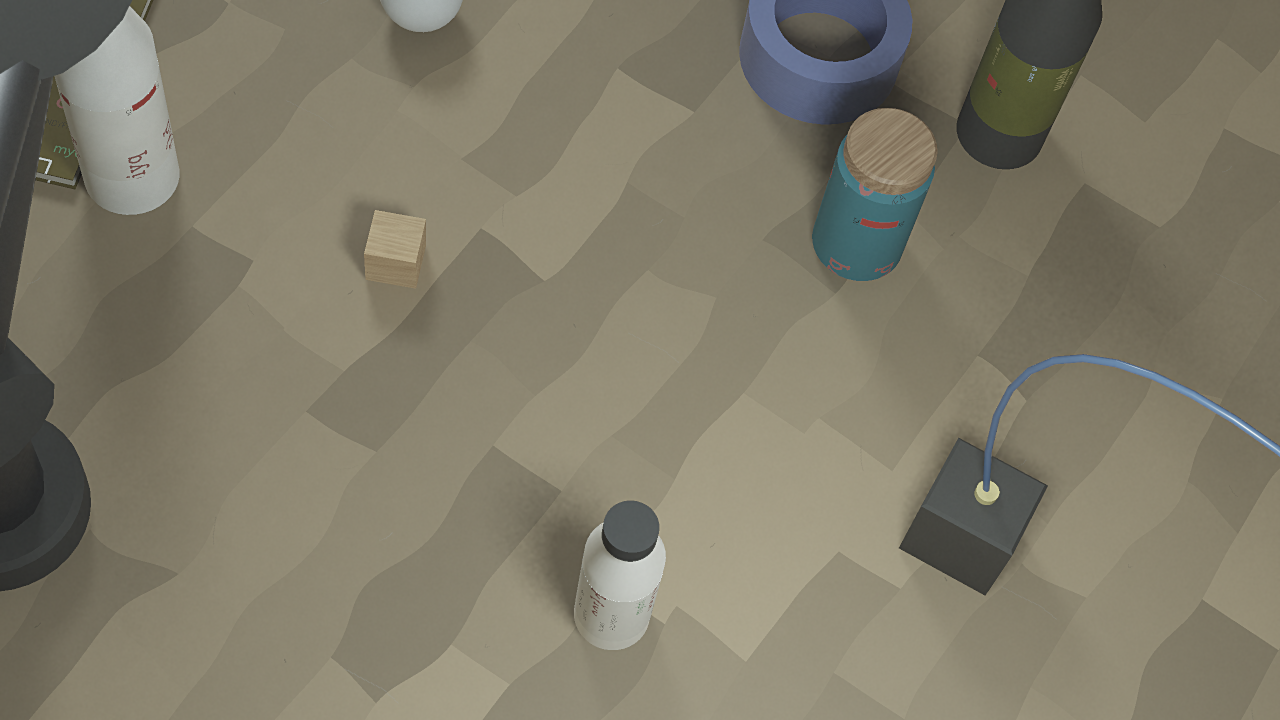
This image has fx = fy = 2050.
The bottle at pixel (620, 577) appears at a camera distance of 3.6 ft.
The distance between the lens and the cube at pixel (395, 249) is 4.2 ft.
From where the picture was taken, the jar at pixel (874, 194) is about 4.0 ft away.
The z-distance from the camera to point (751, 300) is 4.3 ft.
The scene depth at point (778, 517) is 4.1 ft.
In camera coordinates, point (877, 381) has a depth of 4.2 ft.
